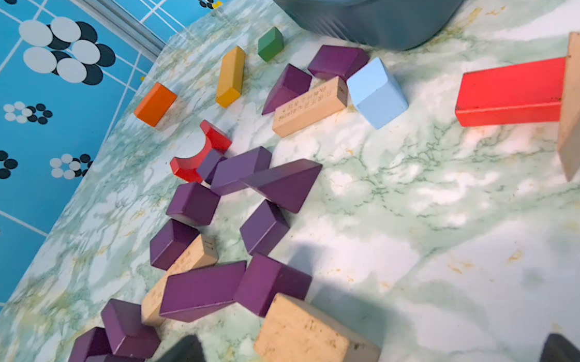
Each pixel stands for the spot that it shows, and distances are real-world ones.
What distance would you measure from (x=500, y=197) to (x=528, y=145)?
3.1 cm

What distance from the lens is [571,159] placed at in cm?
13.5

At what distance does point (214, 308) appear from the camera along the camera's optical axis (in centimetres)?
27.6

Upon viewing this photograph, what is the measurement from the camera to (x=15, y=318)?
0.568 metres

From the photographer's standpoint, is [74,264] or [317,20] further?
[74,264]

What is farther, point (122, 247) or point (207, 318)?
point (122, 247)

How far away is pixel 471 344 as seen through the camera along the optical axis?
0.484 feet

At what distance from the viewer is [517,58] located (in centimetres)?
19.0

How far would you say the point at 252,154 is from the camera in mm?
321

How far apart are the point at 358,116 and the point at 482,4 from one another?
122 mm

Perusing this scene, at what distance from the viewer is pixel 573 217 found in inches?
5.38

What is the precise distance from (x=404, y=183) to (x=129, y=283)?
0.303 m

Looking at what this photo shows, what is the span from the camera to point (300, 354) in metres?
0.175

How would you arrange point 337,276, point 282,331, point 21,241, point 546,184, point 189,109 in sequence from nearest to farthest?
point 546,184, point 282,331, point 337,276, point 189,109, point 21,241

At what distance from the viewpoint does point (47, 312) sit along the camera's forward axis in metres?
0.503

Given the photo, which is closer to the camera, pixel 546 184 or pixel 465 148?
pixel 546 184

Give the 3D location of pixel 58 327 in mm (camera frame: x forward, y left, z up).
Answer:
(457, 245, -148)

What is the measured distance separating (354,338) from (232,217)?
17.9 cm

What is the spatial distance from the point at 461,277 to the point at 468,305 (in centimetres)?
1.3

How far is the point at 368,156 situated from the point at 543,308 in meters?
0.138

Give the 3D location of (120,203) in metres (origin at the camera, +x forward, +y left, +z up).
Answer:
(0.513, 0.212, -0.025)

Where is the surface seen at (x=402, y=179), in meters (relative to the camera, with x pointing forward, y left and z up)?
(0.212, -0.074, 0.001)

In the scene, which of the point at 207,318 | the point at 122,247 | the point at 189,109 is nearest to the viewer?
the point at 207,318
